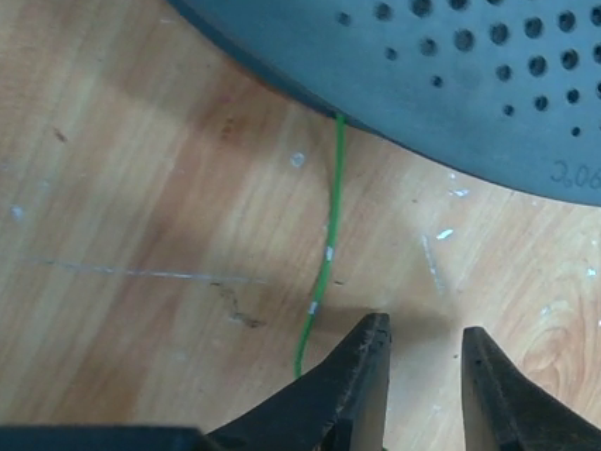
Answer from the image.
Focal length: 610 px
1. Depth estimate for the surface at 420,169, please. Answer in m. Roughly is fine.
0.14 metres
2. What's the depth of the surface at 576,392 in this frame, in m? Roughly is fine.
0.16 metres
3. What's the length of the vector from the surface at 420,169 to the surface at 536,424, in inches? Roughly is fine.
3 inches
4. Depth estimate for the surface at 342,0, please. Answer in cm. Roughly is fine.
7 centimetres
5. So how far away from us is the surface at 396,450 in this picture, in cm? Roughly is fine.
16 centimetres
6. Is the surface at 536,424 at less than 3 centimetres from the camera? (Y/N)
N
